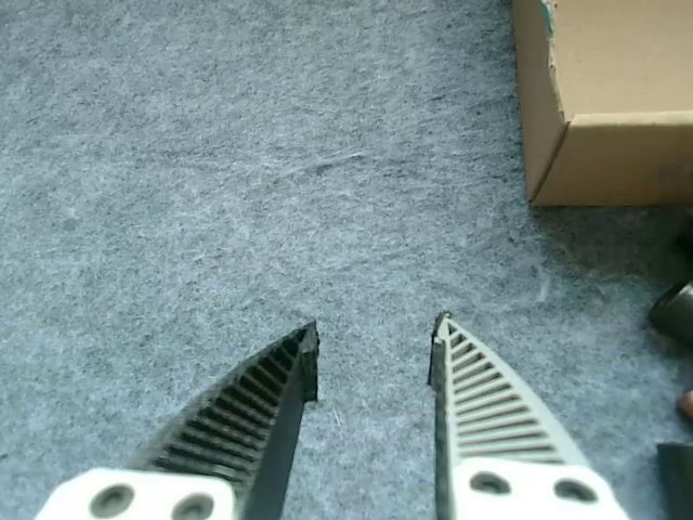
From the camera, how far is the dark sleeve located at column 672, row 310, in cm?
Around 15.2 cm

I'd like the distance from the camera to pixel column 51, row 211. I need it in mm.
Around 223 mm

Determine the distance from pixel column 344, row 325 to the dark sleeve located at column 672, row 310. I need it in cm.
Around 10.6 cm

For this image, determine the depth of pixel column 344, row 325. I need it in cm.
Around 18.0 cm

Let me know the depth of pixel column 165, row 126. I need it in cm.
Around 22.9 cm

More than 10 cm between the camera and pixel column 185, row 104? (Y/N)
Y

